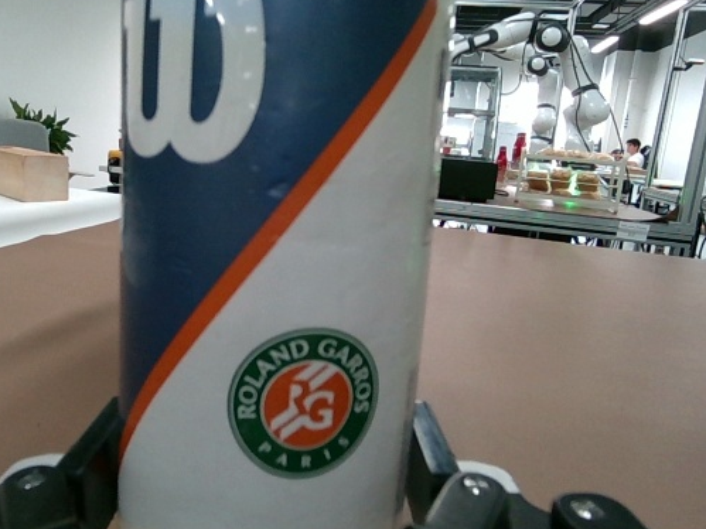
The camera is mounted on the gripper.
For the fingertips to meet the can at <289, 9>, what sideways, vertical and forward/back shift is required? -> 8 millimeters right, 105 millimeters up and 68 millimeters back from the fingertips.
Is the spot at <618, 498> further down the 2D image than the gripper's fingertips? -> Yes.
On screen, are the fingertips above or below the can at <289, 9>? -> In the camera image, the fingertips are below the can at <289, 9>.
